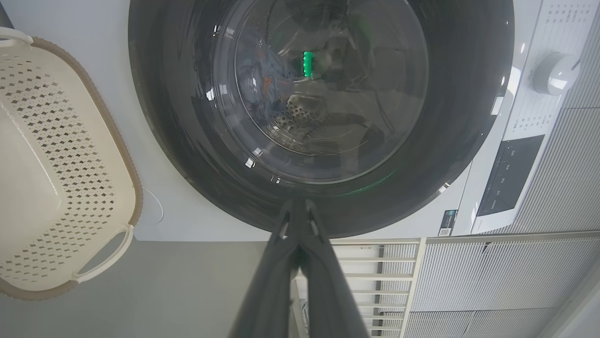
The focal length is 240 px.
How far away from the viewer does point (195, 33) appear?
0.31 metres

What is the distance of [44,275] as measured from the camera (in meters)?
0.30

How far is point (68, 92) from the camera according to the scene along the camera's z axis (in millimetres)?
346

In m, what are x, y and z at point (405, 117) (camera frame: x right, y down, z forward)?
(0.154, -0.075, 0.349)

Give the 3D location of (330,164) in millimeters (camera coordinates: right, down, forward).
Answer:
(52, -7, 409)

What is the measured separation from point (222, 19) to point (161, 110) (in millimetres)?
148

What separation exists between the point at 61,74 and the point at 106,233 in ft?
0.80

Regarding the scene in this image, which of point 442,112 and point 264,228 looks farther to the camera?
point 264,228

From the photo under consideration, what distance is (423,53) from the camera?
305 mm

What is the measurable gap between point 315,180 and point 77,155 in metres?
0.39

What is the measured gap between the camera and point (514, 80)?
0.33 meters

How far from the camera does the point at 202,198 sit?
453 mm

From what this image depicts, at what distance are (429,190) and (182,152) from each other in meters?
0.38

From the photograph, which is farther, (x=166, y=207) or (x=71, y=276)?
(x=166, y=207)

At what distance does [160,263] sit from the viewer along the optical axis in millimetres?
638

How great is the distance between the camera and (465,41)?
27.4 cm

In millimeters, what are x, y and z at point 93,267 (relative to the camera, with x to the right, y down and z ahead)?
(-297, 141, 335)

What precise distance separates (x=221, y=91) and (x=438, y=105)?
0.31 m

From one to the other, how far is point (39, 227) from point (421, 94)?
24.61 inches

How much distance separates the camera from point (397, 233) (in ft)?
1.53
